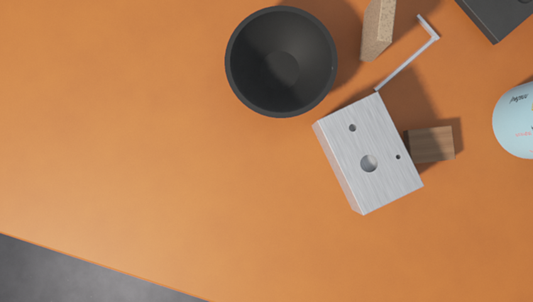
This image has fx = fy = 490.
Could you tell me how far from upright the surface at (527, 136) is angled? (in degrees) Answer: 0
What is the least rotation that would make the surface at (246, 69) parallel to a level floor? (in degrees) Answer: 49
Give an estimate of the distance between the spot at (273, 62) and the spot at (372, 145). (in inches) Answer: 4.9
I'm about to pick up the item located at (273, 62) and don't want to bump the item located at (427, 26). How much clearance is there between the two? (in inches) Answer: 2.0
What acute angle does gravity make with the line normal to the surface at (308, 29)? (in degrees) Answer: 64
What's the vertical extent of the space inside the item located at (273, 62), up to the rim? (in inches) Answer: 1.5
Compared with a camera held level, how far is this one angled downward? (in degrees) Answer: 88
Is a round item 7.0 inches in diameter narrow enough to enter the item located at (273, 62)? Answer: no
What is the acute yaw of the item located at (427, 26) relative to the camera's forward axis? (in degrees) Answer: 47
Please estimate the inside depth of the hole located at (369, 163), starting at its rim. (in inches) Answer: 0.4
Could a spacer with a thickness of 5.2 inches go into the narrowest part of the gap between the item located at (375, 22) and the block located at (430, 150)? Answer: no
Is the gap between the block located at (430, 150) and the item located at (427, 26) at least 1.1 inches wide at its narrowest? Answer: yes
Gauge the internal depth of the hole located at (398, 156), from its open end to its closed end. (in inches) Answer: 0.3
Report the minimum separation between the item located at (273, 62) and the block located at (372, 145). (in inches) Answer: 0.4
